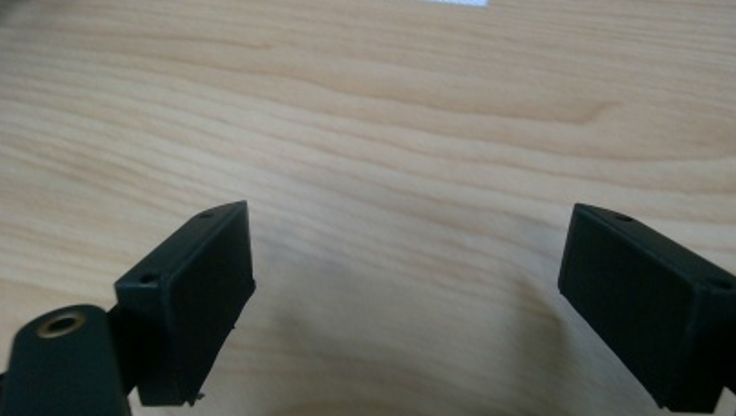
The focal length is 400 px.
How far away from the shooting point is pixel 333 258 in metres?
0.122

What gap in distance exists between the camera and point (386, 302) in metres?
0.115

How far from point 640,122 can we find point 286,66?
137mm

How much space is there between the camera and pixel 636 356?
74mm

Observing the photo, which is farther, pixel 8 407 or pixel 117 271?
pixel 117 271

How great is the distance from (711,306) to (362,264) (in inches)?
3.20

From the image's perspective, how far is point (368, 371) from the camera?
0.106 m

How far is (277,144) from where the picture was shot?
145 millimetres

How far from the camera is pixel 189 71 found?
165mm

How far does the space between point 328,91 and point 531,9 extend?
99 mm

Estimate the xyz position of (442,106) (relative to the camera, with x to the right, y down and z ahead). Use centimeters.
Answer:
(2.8, -3.8, 14.9)

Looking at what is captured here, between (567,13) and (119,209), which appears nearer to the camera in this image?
(119,209)

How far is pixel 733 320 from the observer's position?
6.2 centimetres

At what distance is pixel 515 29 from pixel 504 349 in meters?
0.132

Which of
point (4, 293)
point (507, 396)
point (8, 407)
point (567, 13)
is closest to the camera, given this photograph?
point (8, 407)

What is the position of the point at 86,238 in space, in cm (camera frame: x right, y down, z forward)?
(-9.4, 1.0, 13.0)

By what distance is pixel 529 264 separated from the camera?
118mm

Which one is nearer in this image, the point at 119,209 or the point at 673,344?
the point at 673,344

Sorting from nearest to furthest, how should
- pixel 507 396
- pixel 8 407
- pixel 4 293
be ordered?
pixel 8 407 → pixel 507 396 → pixel 4 293

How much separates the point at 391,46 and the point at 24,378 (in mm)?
157

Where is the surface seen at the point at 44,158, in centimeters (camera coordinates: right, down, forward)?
(-12.2, -1.9, 14.7)

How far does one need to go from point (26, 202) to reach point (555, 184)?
0.604 feet

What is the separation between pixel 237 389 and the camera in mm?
106
